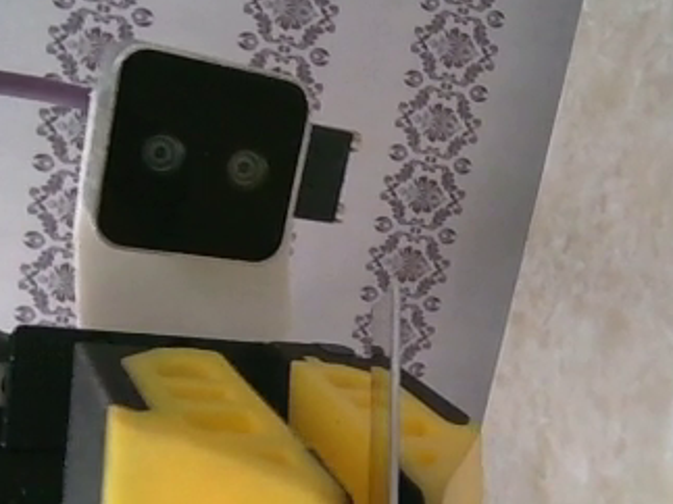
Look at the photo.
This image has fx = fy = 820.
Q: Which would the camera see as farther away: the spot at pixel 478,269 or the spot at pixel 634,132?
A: spot at pixel 478,269
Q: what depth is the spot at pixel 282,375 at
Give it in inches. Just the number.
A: 6.4
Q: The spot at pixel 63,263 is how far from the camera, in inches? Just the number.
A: 25.1
